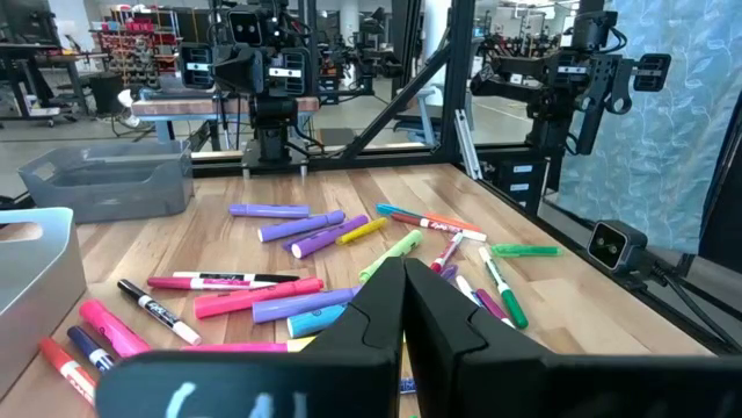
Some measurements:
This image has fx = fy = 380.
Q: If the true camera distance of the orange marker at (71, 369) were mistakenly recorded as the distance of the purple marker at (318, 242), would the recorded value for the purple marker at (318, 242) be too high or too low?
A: too low
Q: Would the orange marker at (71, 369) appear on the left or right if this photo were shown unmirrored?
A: left
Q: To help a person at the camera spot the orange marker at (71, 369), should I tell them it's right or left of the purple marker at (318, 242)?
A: left
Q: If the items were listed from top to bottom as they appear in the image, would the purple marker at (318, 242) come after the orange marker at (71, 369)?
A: no
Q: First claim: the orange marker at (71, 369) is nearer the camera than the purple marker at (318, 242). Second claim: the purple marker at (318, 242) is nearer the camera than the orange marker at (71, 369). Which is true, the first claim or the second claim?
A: the first claim
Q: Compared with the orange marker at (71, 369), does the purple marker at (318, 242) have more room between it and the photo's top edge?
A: no
